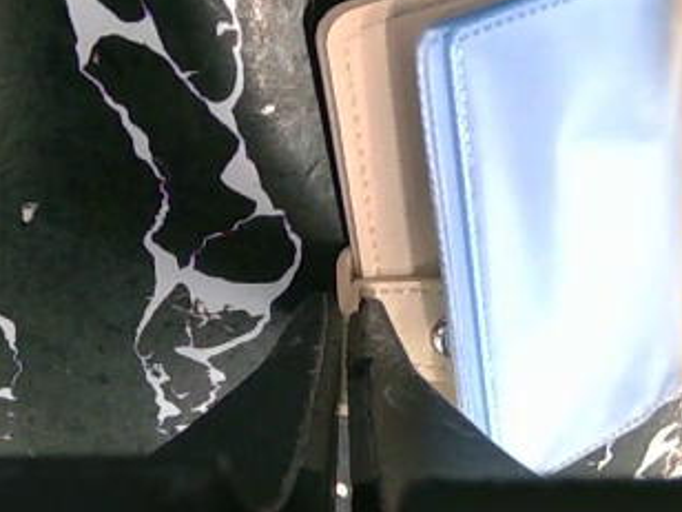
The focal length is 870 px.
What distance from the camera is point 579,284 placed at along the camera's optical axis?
0.493ft

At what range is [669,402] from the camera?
19.4 centimetres

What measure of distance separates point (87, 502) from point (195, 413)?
0.127m

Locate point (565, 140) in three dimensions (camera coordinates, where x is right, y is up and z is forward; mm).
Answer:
(36, 18, 136)

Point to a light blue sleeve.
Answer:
(561, 218)

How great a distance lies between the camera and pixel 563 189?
0.140 m

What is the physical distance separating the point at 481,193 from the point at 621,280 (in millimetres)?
39

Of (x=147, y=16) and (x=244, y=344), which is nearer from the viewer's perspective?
(x=147, y=16)

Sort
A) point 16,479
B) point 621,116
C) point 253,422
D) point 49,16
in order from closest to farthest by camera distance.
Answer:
point 16,479, point 253,422, point 49,16, point 621,116

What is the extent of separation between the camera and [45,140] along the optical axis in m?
0.126

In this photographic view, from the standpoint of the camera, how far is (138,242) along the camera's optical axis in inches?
5.44

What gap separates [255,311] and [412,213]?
0.032 m

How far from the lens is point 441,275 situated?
0.455ft

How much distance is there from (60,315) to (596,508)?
121 mm

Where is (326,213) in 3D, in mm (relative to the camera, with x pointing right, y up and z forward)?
(-2, 7, 145)

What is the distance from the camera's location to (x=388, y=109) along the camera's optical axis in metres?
0.135

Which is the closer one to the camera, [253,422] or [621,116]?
[253,422]

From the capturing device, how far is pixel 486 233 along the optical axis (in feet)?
0.446
